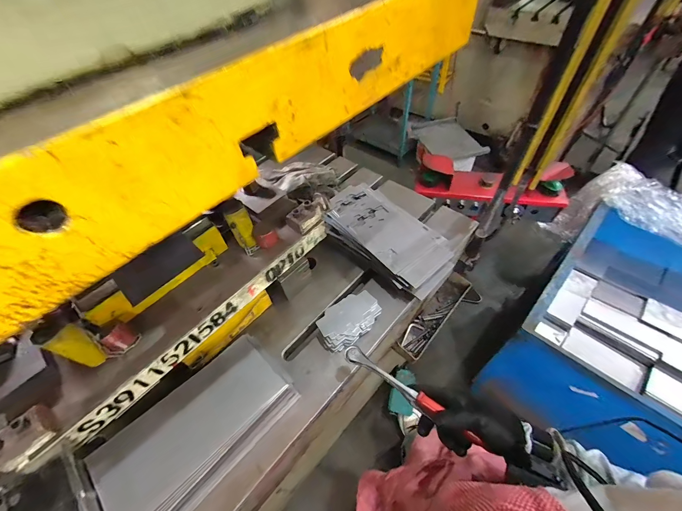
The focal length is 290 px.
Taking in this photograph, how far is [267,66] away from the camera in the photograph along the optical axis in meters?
0.219

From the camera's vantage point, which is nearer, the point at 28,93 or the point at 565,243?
the point at 28,93

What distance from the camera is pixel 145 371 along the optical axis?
454 mm

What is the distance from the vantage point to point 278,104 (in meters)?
0.245

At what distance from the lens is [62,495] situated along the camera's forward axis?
1.176 ft

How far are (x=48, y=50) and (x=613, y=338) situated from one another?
1.664 metres

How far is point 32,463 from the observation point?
1.279ft

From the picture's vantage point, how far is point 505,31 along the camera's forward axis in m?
2.048

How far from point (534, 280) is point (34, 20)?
1945 millimetres

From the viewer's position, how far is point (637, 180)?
3.883 feet

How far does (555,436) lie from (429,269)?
1.091 ft

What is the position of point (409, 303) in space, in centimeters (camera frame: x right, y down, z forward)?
(14.9, 10.5, 62.6)

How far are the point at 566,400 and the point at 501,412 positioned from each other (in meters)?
0.368

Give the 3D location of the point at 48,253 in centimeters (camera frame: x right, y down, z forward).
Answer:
(-18.0, -0.1, 17.8)

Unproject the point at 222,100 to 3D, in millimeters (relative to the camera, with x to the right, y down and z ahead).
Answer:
(-85, -111, 209)

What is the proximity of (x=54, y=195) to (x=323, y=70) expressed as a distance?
221 mm

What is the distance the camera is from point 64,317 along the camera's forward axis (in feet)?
1.344

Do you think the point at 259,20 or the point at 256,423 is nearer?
the point at 259,20

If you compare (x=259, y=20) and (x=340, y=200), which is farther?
(x=340, y=200)

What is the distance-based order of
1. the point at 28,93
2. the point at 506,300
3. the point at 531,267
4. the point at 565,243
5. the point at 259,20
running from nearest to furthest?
the point at 28,93, the point at 259,20, the point at 565,243, the point at 531,267, the point at 506,300

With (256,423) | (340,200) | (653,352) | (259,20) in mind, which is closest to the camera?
(259,20)

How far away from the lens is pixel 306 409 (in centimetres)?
51.3

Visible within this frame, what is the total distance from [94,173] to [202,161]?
0.218ft
